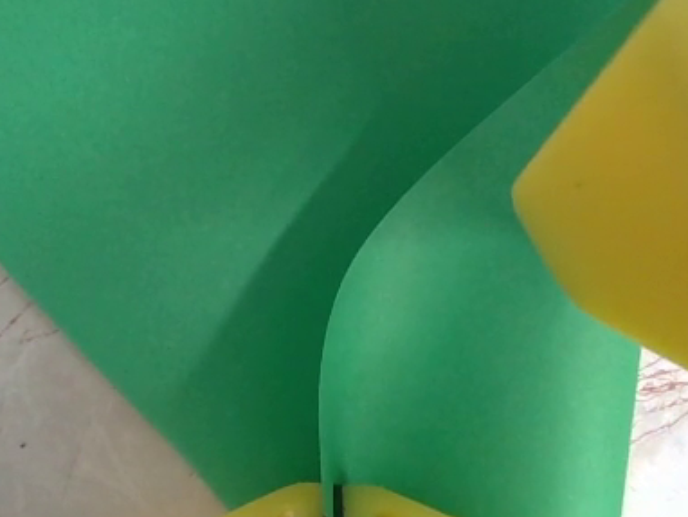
Question: Depth of pixel (182, 27) from the viewer? Roughly is fine. Answer in a sentence.
Answer: It's roughly 0.08 metres from the lens.

Question: Give me the depth of pixel (123, 472). Roughly is fine. Tell me briefly.
Answer: 0.09 metres, roughly.

Question: Range to pixel (94, 429)? Roughly is fine. Answer in a sentence.
Answer: I'd estimate 0.08 metres.

Question: If you measured straight from pixel (379, 362) to pixel (615, 9) with a ruler, what would you get? Roughly is fine. Answer in a sentence.
Answer: It comes to 0.06 metres.

Question: Find the depth of pixel (263, 101). Roughly is fine. Answer in a sentence.
Answer: The camera is 0.09 metres from pixel (263, 101).

Question: Not the pixel distance, the real one: how far is pixel (263, 101) from pixel (123, 472)? Roughly is fine. Answer in a sentence.
Answer: It's about 0.05 metres.

